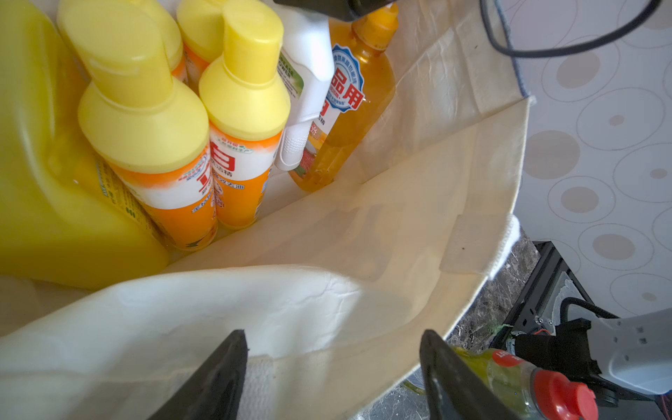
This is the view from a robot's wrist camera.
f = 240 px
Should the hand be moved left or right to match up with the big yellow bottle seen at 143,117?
Left, no doubt.
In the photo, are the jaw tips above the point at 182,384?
Yes.
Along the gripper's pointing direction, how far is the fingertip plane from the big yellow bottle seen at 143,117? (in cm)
4.5 centimetres ahead.
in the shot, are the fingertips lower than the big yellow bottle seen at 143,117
Yes.
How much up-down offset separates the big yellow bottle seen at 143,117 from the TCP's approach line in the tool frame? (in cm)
Go 7.5 centimetres up.
